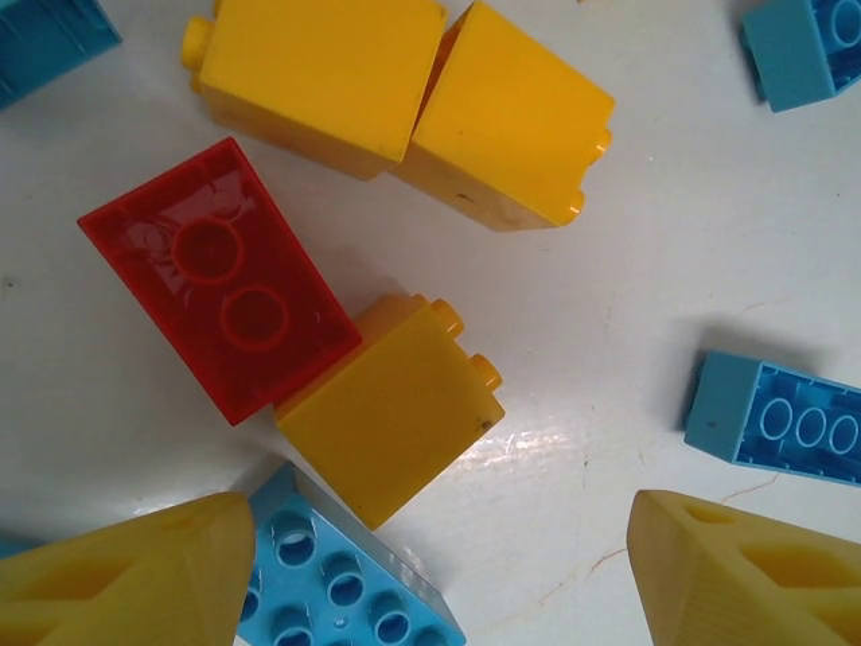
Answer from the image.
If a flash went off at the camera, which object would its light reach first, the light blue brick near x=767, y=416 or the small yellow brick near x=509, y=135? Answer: the small yellow brick
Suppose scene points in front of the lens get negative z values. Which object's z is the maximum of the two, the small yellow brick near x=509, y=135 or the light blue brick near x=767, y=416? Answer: the small yellow brick
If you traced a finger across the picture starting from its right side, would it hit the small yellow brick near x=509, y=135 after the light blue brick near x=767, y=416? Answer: yes
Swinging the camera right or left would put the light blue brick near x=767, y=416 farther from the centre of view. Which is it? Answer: left
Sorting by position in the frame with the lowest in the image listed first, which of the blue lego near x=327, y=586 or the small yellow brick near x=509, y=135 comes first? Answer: the blue lego
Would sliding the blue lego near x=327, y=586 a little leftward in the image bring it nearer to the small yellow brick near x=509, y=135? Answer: no
